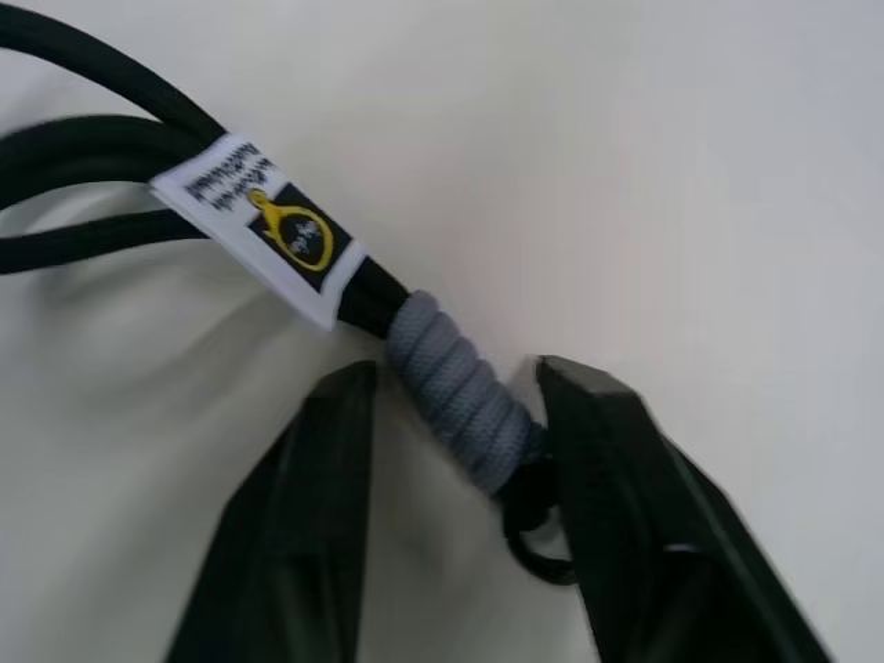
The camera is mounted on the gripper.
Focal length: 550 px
The white label at [231, 192] length? Measure in mm. Format: JSON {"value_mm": 29}
Estimate the distance from the camera to the white label at [231, 192]. Measure in mm. Format: JSON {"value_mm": 79}
